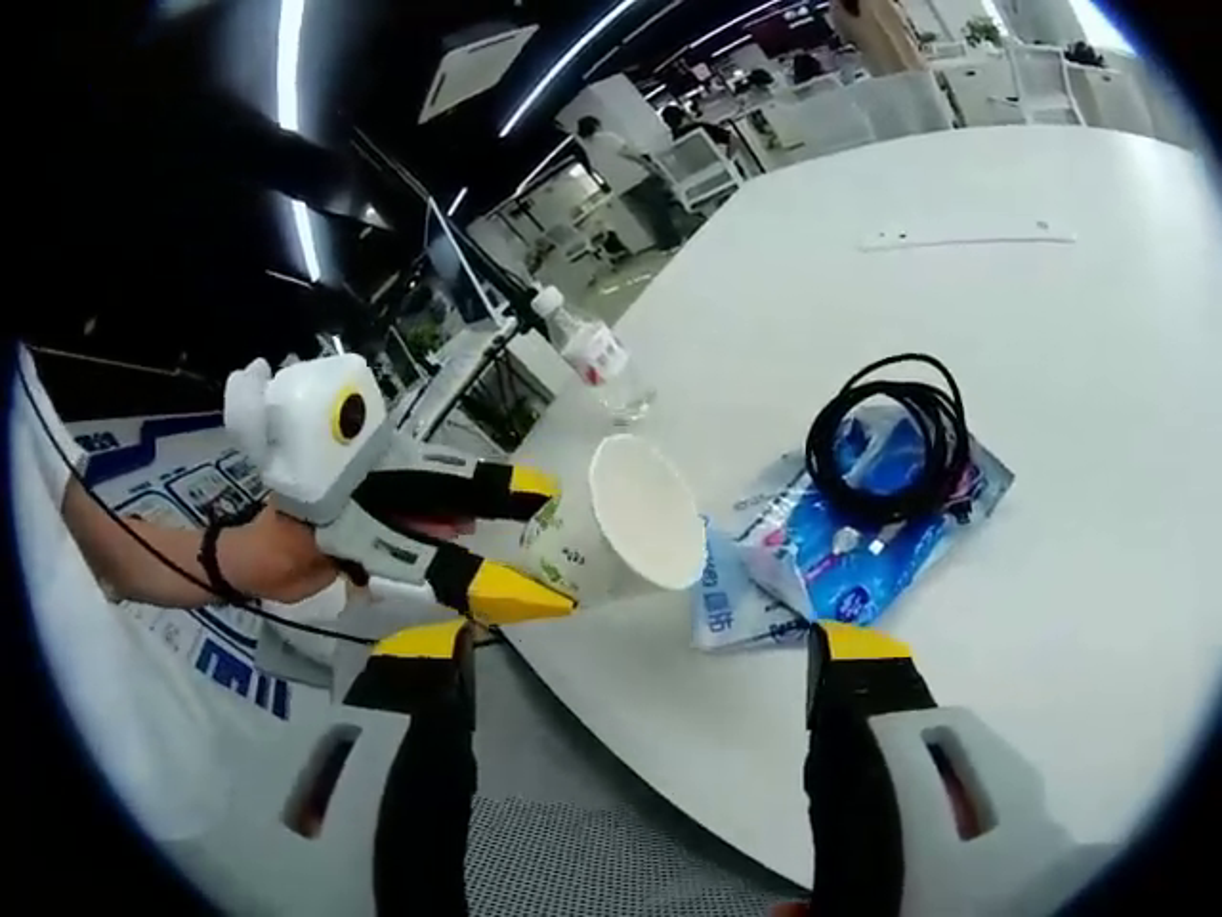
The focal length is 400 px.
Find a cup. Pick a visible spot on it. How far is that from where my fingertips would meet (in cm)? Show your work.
Where the fingertips would meet: at (662, 612), depth ≈ 12.8 cm
Cup: at (621, 535), depth ≈ 15.3 cm
Forward = object depth − fingertip depth = 15.3 − 12.8 = 2.5 cm
Right of the fingertips ≈ -1.4 cm
Down from the fingertips ≈ -2.1 cm
Total distance = √(forward² + right² + down²) = √(2.5² + (-1.4)² + (-2.1)²) = 3.6 cm
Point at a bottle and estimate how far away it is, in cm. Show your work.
Pixel: (583, 339)
Edges: (573, 367), (613, 334)
Size in the image = √((613 − 573)² + (367 − 334)²) = 52 px
Actual size ≈ 5.4 cm
Distance = focal length × actual size / size in the image = 400 × 5.4 / 52 = 41.5 cm
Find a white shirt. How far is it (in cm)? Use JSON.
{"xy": [604, 148], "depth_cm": 302.2}
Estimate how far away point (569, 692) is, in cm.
26.9
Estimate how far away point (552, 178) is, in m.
4.21
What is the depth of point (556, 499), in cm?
17.8
